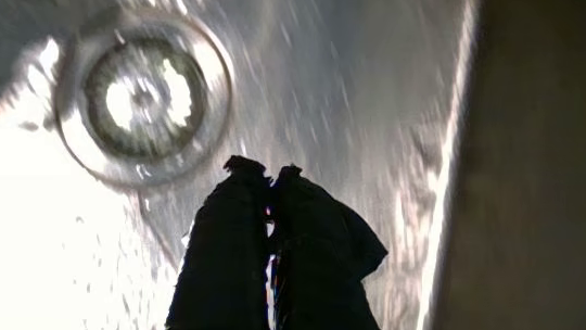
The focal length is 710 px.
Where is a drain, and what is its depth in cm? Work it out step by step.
Pixel: (145, 81)
Edges: (140, 185), (149, 11)
Size in the image = √((149 - 140)² + (185 - 11)²) = 174 px
Physical size ≈ 11.4 cm
Distance from the camera = focal length · physical size / size in the image = 710 · 11.4 / 174 = 46.5 cm
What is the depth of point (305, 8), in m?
0.488
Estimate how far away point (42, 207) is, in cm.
46.6
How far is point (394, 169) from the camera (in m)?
0.541
